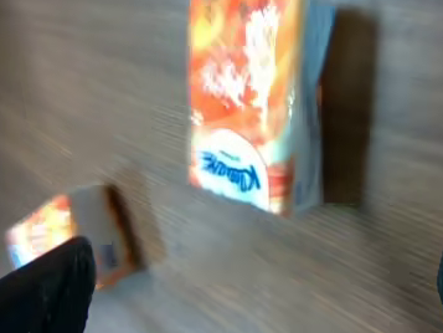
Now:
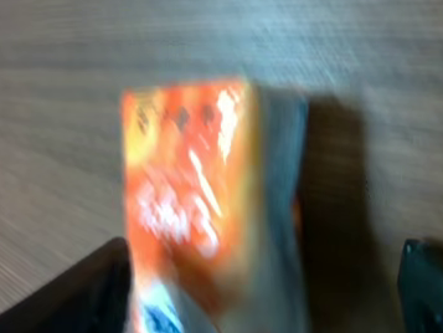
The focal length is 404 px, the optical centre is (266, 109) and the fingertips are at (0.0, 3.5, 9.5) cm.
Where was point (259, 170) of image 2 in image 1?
[300, 48]
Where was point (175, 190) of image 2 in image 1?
[234, 63]
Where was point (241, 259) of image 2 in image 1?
[279, 109]
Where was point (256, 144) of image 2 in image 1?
[299, 28]
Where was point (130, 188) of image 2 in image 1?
[195, 66]
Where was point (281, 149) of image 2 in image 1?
[314, 38]
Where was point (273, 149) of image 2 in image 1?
[310, 36]
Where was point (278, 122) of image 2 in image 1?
[314, 17]
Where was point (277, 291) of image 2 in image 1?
[302, 136]
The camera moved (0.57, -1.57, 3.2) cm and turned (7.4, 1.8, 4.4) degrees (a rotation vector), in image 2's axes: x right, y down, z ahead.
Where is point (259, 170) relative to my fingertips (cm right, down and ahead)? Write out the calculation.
Match in image 1: (300, 48)
Lens distortion: small
With the camera's turn undone = (300, 48) rotated by (-7.4, -1.8, -4.4) degrees = (284, 99)
Parallax in y = 99 - 170 = -71 px
Pixels from centre = 99 - 109 = -10 px
Depth = (focal length × move down - pixels from centre × move ahead) / parallax = (404 × (-1.57) - (-10) × 3.2) / (-71) = (-634.28 - (-32)) / (-71) = -602.28 / (-71) = 8.5 cm
Right of the camera = (x - centre x) × depth / focal length = (259 - 266) × 8.5 / 404 = -0.1 cm
Down from the camera = (y - centre y) × depth / focal length = (170 - 109) × 8.5 / 404 = 1.3 cm
Offset = (right, down, depth) - fingertips = (-0.1, 1.3, 8.5) - (0.0, 3.5, 9.5) = (-0.1, -2.2, -1.0) cm
Between the fingers? no
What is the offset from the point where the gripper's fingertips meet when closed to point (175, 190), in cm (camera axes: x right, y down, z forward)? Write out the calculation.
Match in image 1: (234, 63)
Lens distortion: small
With the camera's turn undone = (234, 63) rotated by (-7.4, -1.8, -4.4) degrees = (220, 118)
Parallax in y = 118 - 190 = -72 px
Pixels from centre = 118 - 109 = 9 px
Depth = (focal length × move down - pixels from centre × move ahead) / parallax = (404 × (-1.57) - 9 × 3.2) / (-72) = (-634.28 - 28.8) / (-72) = -663.08 / (-72) = 9.2 cm
Right of the camera = (x - centre x) × depth / focal length = (175 - 266) × 9.2 / 404 = -2.1 cm
Down from the camera = (y - centre y) × depth / focal length = (190 - 109) × 9.2 / 404 = 1.8 cm
Offset = (right, down, depth) - fingertips = (-2.1, 1.8, 9.2) - (0.0, 3.5, 9.5) = (-2.1, -1.7, -0.3) cm
Between the fingers? maybe
